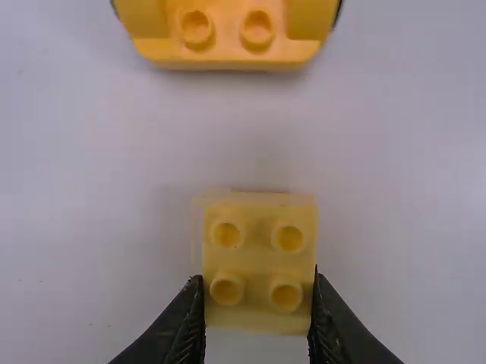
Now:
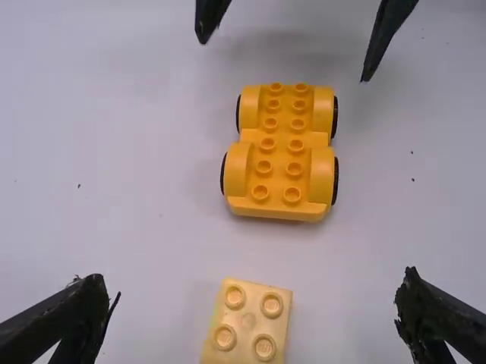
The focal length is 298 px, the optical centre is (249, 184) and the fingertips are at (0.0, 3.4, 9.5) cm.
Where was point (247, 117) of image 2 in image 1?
out of view
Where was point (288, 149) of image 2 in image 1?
out of view
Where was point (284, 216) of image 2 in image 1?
[245, 67]
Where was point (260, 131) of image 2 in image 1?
out of view
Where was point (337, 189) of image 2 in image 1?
[341, 10]
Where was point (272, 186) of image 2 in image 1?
[216, 10]
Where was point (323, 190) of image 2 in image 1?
[317, 13]
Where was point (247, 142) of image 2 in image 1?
out of view
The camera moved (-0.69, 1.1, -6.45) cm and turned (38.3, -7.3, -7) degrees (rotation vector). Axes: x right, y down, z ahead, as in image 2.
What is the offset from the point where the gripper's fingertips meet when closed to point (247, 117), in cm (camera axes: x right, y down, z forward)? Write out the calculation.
Match in image 1: out of view, so can't triangulate
Depth: about 17.8 cm
Right of the camera = (x - centre x) * depth / focal length = (247 - 249) * 17.8 / 298 = -0.1 cm
Down from the camera = (y - centre y) * depth / focal length = (117 - 184) * 17.8 / 298 = -4.0 cm
Offset = (right, down, depth) - fingertips = (-0.1, -4.0, 17.8) - (0.0, 3.4, 9.5) = (-0.1, -7.4, 8.3) cm
Between the fingers? no
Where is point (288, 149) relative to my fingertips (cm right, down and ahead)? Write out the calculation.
Match in image 1: out of view, so can't triangulate
Depth: about 16.8 cm
Right of the camera = (x - centre x) * depth / focal length = (288 - 249) * 16.8 / 298 = 2.2 cm
Down from the camera = (y - centre y) * depth / focal length = (149 - 184) * 16.8 / 298 = -2.0 cm
Offset = (right, down, depth) - fingertips = (2.2, -2.0, 16.8) - (0.0, 3.4, 9.5) = (2.2, -5.4, 7.3) cm
Between the fingers? no
